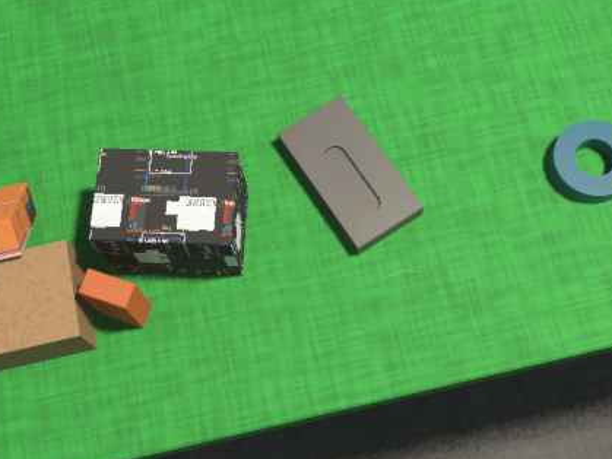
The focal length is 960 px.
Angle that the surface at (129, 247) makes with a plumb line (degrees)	1°
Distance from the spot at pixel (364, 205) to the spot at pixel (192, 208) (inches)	5.8 inches
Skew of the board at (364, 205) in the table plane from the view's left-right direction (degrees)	57°
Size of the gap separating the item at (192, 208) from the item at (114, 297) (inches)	0.7 inches
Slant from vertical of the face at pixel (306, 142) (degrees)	90°
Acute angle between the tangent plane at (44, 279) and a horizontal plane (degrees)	0°
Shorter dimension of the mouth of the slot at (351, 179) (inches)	0.8 inches
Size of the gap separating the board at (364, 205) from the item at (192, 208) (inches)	1.7 inches
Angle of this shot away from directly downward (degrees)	18°
